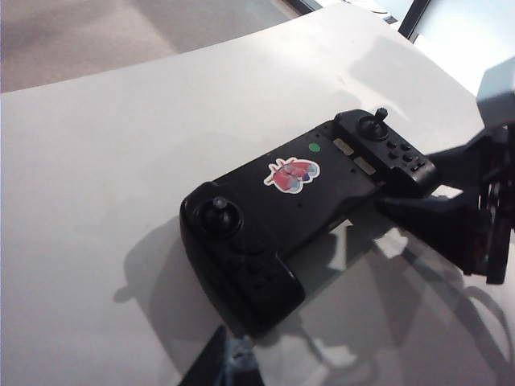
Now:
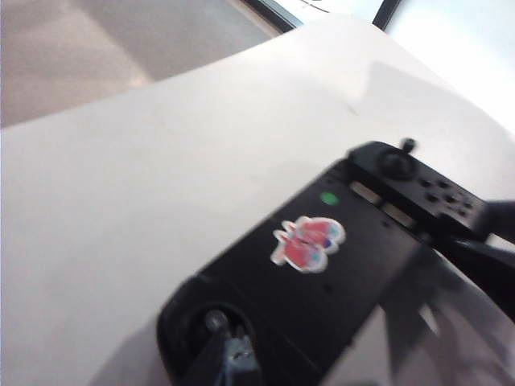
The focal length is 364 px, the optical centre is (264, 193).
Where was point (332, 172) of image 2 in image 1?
[322, 129]
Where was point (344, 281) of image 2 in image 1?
[314, 202]
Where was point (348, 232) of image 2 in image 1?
[323, 171]
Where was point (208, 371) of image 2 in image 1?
on the gripper
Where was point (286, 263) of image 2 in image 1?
[273, 185]
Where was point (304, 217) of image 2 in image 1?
[293, 158]
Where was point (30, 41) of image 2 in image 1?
[87, 32]
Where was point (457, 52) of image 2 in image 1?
[482, 53]
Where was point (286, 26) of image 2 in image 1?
hidden
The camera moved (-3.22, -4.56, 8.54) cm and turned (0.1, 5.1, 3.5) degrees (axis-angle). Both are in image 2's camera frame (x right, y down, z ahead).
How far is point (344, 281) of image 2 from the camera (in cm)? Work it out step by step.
Same point in image 1: (314, 202)
Lens distortion: small
Without the rotation = (314, 202) rotated by (-0.1, -5.1, -3.5) degrees = (282, 200)
Shift in y = 200 - 281 = -81 px
Pixels from centre = 200 - 193 = 7 px
Depth = (focal length · move down - pixels from centre · move ahead) / shift = (364 · (-4.56) - 7 · 8.54) / (-81) = (-1659.84 - 59.78) / (-81) = -1719.62 / (-81) = 21.2 cm
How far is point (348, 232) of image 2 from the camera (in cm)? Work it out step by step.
Same point in image 1: (323, 171)
Lens distortion: small
Without the rotation = (323, 171) rotated by (-0.1, -5.1, -3.5) degrees = (289, 169)
Shift in y = 169 - 232 = -63 px
Pixels from centre = 169 - 193 = -24 px
Depth = (focal length · move down - pixels from centre · move ahead) / shift = (364 · (-4.56) - (-24) · 8.54) / (-63) = (-1659.84 - (-204.96)) / (-63) = -1454.88 / (-63) = 23.1 cm
